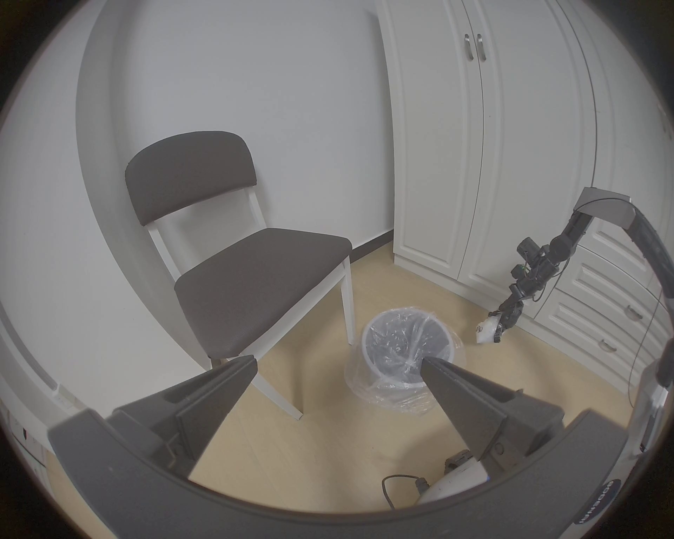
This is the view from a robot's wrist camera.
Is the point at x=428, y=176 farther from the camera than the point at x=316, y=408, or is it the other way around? point at x=428, y=176
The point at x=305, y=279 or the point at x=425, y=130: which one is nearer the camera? point at x=305, y=279
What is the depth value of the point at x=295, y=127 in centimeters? 62.8
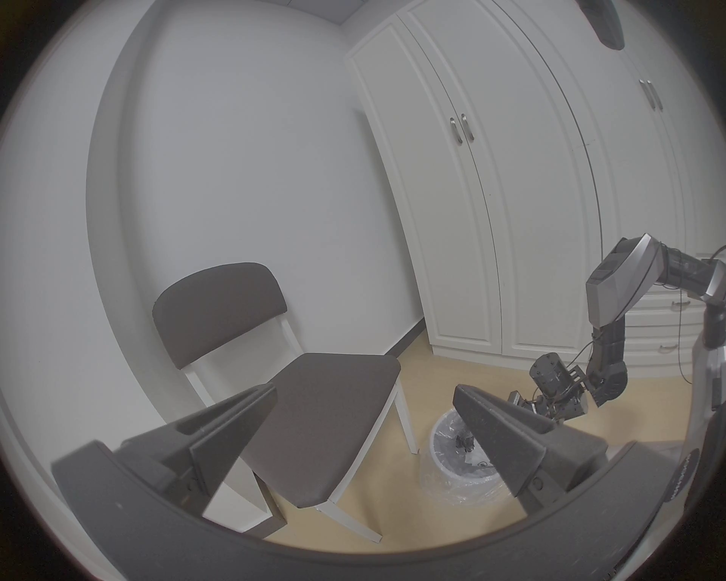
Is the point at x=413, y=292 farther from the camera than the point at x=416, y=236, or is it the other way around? point at x=413, y=292
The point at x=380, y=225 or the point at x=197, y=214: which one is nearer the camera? point at x=197, y=214
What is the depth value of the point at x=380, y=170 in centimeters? 113.7
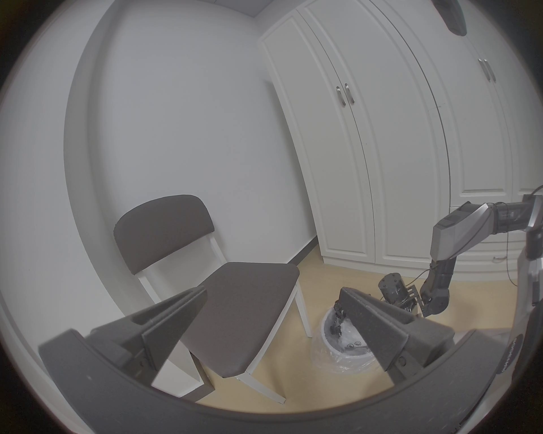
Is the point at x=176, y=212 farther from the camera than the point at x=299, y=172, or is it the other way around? point at x=299, y=172
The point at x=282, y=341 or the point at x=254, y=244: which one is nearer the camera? point at x=282, y=341
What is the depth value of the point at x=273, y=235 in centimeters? 103.7
